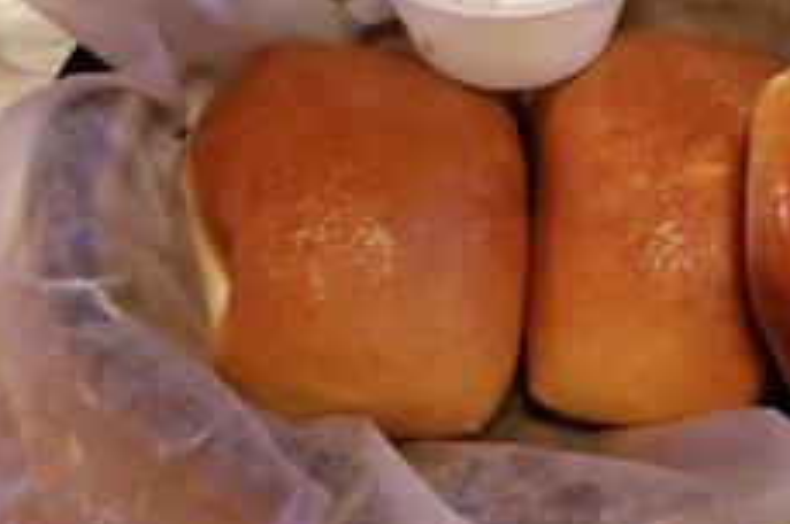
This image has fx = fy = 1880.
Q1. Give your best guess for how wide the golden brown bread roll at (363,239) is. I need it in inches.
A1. approx. 2.4 in

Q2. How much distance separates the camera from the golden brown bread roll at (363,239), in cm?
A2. approx. 33.9 cm

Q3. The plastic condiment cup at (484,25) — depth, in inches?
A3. approx. 14.3 in

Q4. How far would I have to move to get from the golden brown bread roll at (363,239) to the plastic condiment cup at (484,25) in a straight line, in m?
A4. approx. 0.051 m

